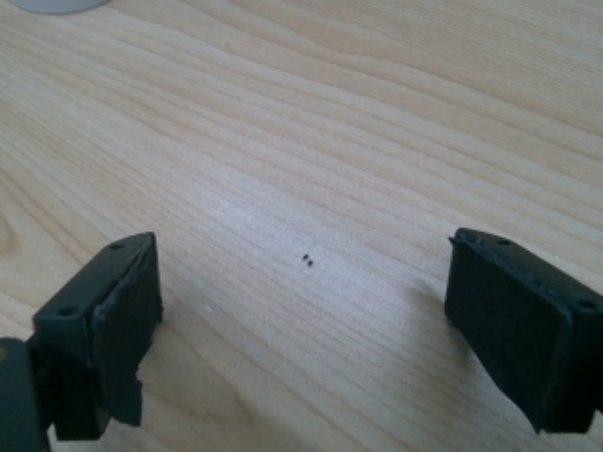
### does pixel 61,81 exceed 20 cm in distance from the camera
No

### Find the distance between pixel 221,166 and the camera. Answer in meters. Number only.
0.12

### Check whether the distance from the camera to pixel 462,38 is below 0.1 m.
No

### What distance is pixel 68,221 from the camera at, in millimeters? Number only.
110

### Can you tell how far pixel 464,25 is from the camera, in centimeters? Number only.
17

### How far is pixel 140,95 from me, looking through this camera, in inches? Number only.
5

